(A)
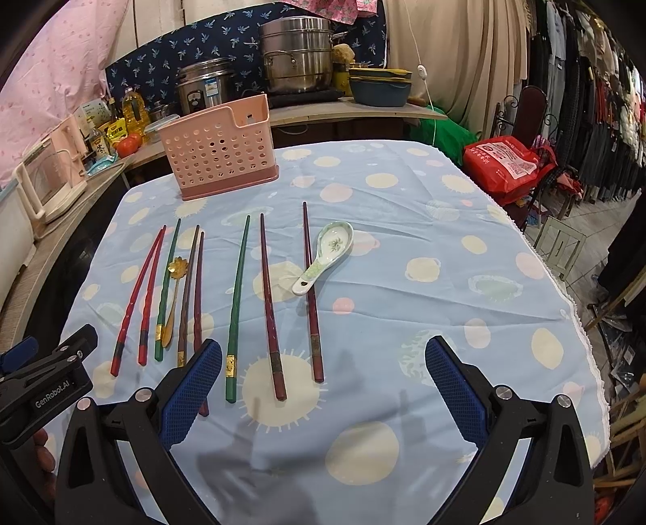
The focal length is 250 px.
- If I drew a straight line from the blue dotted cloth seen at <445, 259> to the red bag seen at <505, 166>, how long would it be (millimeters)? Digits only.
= 869
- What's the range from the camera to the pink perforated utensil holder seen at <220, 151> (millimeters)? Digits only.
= 348
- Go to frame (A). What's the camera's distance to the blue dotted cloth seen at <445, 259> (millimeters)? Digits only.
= 256
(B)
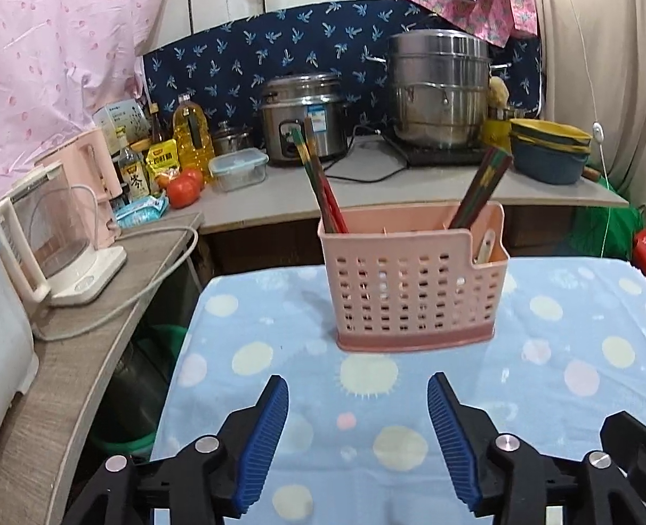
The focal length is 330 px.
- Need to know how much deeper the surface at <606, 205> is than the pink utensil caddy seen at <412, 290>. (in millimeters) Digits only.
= 289
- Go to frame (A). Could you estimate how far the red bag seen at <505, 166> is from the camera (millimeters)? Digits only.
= 745
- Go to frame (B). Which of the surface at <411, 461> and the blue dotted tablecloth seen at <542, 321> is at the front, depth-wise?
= surface at <411, 461>
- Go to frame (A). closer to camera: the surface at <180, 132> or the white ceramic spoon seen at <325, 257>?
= white ceramic spoon seen at <325, 257>
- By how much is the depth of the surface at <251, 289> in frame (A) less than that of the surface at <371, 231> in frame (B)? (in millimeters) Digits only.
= 102
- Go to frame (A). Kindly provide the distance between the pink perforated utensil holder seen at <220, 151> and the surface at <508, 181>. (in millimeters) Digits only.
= 966
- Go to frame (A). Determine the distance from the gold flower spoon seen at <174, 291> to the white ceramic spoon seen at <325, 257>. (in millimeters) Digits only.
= 178
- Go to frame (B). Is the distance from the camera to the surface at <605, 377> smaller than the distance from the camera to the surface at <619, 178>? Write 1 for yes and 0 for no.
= 1
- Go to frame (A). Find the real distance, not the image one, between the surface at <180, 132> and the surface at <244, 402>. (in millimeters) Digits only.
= 391
